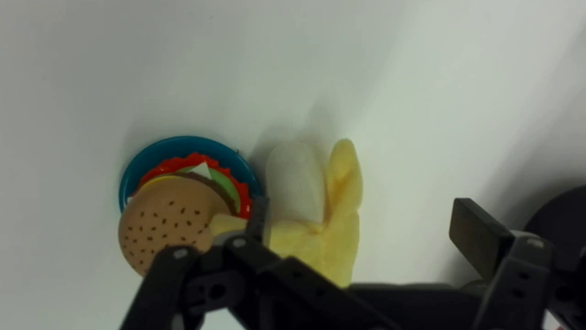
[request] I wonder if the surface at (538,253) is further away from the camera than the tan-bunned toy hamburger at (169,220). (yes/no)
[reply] No.
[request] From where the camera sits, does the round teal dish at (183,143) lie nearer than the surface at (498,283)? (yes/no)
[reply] No.
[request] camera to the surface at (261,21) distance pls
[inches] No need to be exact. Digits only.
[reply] 8
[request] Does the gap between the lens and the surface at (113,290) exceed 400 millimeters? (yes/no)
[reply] No.
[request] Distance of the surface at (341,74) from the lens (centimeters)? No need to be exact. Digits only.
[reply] 23
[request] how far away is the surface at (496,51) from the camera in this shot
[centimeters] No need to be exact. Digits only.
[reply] 23
